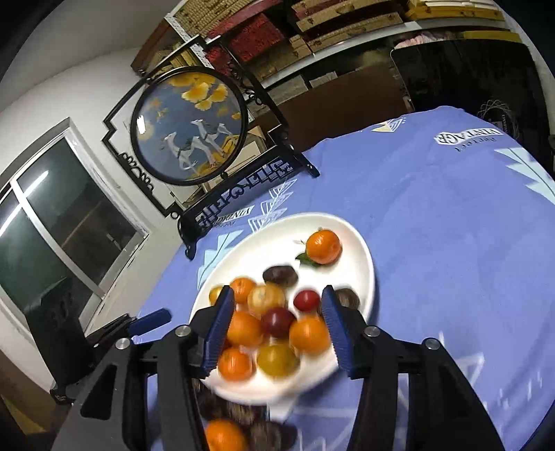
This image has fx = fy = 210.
1. Do you have the leafy orange in sight?
Yes.
2. How do the spot at [192, 367] and the white plate at [361, 257] compare, which is closer to the camera? Reply in plain English.
In the depth comparison of the spot at [192, 367] and the white plate at [361, 257], the closer one is the spot at [192, 367].
3. Can the camera see the black stand right now?
Yes.
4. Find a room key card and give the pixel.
I'd need a view that shows the room key card, and this one doesn't.
